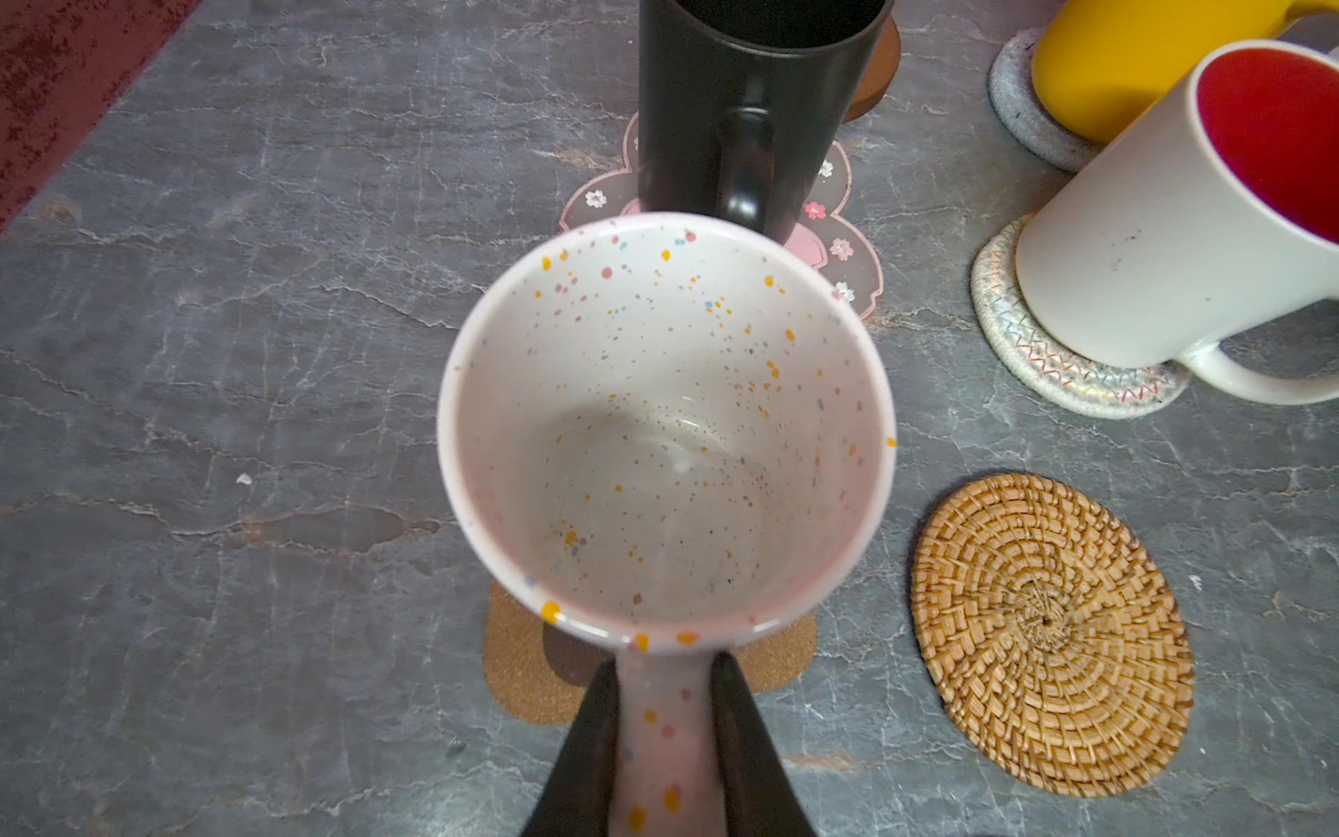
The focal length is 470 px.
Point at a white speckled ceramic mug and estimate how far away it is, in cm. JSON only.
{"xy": [690, 385], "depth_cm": 14.2}
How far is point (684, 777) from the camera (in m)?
0.065
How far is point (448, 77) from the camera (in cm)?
25.5
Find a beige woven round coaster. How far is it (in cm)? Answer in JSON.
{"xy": [1043, 605], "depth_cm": 18.3}
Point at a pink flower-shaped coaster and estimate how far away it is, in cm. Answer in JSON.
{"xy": [825, 242], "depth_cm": 23.3}
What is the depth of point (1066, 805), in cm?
16.6
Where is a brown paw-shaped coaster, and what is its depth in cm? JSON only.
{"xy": [541, 664], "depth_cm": 16.7}
